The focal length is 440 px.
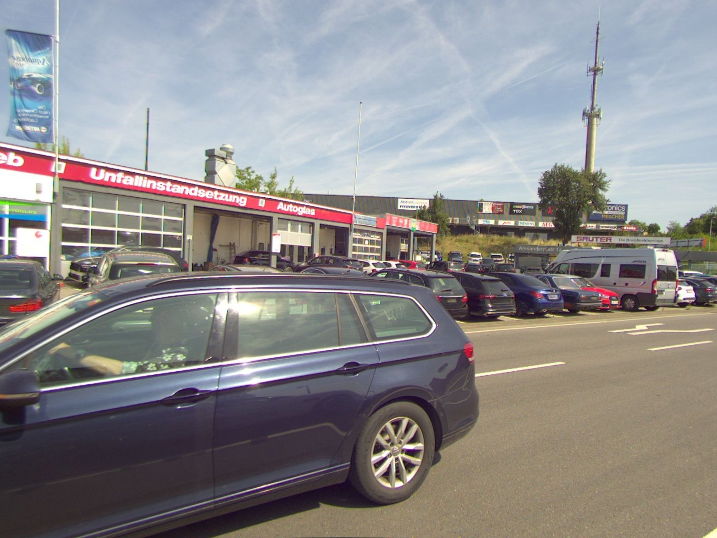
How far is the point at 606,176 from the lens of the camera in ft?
223

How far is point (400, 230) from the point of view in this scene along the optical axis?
45027mm

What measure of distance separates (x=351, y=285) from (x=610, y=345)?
27.2 feet

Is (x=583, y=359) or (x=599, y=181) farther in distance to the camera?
(x=599, y=181)

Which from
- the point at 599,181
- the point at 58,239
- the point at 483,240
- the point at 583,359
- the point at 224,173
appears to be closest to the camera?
the point at 583,359

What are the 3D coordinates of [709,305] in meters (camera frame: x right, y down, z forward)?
(16.50, 1.66, 21.29)

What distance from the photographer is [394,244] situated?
4556 centimetres

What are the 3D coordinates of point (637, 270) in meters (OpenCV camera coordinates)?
(12.01, 0.05, 19.38)

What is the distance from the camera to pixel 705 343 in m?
9.97

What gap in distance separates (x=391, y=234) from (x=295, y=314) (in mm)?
42956

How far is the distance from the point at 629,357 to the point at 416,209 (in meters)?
69.6

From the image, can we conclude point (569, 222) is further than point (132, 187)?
Yes

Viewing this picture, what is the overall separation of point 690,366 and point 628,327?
5.47 m

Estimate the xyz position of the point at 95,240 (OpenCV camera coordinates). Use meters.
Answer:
(-10.70, -1.11, 17.62)

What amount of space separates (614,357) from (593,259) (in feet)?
48.2

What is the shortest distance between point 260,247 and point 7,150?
14.5 meters

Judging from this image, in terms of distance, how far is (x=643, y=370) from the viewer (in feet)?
22.8

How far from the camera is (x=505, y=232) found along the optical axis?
3158 inches

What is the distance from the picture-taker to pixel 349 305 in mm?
2802

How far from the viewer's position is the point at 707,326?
43.3 feet

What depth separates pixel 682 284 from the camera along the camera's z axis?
2273 cm

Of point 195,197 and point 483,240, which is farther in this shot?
point 483,240

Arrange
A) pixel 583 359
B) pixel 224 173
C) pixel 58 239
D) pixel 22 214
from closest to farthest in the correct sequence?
pixel 583 359, pixel 22 214, pixel 58 239, pixel 224 173
